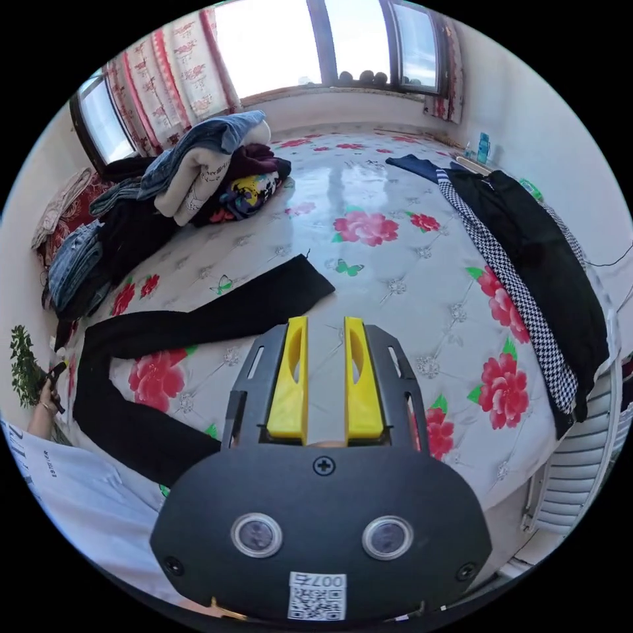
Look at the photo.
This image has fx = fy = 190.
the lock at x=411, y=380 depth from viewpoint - not visible
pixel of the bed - x=409, y=309
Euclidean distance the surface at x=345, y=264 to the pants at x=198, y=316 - 334 mm
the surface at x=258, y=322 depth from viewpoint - 329 mm
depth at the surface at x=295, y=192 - 540 mm
